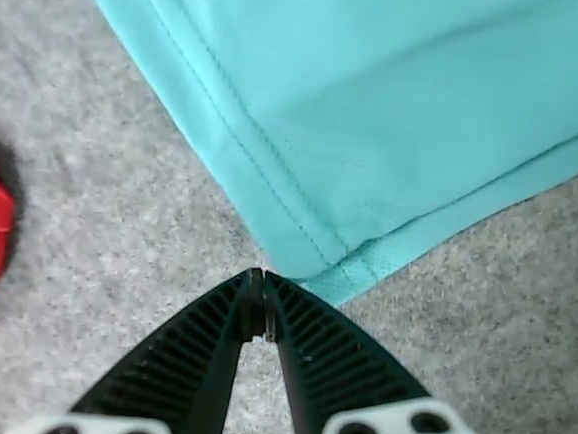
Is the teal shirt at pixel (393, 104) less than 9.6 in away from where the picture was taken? yep
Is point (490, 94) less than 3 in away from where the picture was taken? nope
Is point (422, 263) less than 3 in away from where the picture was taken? nope
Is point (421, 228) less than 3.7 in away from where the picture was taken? nope
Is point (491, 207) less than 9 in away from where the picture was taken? yep
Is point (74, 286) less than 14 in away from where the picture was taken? yep
